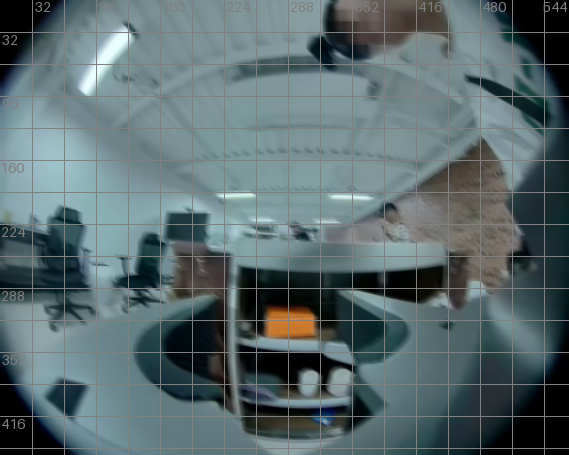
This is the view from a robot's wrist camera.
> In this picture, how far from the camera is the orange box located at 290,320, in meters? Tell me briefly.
Around 0.38 m.
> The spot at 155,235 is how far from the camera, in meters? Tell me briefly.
Its depth is about 1.74 m.
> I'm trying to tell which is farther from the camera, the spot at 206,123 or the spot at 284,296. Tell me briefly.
It would be the spot at 206,123.
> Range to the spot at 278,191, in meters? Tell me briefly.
Approximately 4.49 m.
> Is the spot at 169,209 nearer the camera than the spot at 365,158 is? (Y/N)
N
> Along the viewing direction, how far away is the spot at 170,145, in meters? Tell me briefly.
I'd estimate 2.07 m.
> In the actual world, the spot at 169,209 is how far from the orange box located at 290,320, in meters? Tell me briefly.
approx 3.94 m
